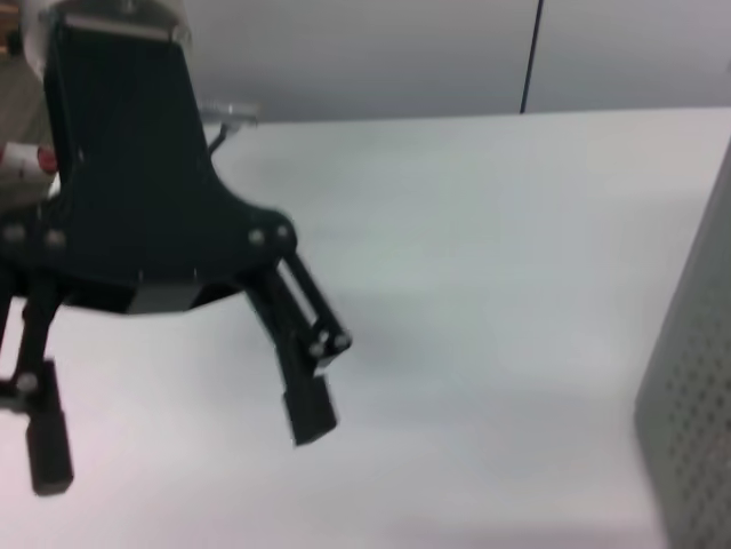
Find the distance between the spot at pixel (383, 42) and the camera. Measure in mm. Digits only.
576
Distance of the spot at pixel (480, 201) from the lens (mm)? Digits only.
484
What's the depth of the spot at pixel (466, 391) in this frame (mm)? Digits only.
365
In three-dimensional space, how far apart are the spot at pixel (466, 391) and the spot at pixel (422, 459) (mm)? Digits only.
48
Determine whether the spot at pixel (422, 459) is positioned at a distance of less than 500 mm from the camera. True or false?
True.
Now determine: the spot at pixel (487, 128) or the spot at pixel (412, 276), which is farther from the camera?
spot at pixel (487, 128)
